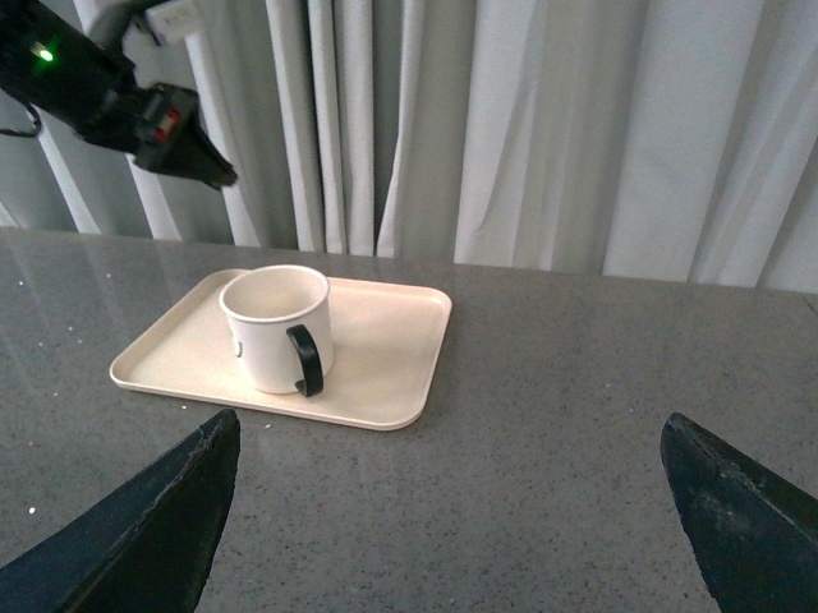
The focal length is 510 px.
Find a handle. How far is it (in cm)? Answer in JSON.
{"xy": [311, 386], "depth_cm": 42.5}
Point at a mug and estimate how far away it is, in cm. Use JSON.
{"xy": [274, 305], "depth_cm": 49.3}
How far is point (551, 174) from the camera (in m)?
0.589
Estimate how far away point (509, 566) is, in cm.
32.5
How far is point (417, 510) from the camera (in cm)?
36.1
